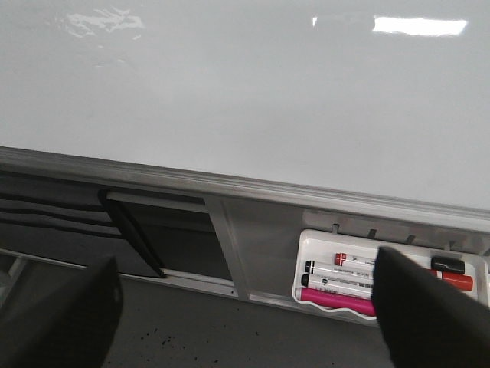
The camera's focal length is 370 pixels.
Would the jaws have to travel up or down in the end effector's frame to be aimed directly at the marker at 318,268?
Down.
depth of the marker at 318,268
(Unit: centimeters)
42.1 centimetres.
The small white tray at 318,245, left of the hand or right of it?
Right.
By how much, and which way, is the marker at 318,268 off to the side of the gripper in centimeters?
8.2 centimetres right.
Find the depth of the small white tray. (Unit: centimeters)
43.3 centimetres.
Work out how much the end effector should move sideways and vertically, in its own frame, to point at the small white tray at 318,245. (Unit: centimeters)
8.5 centimetres right / 15.6 centimetres down.
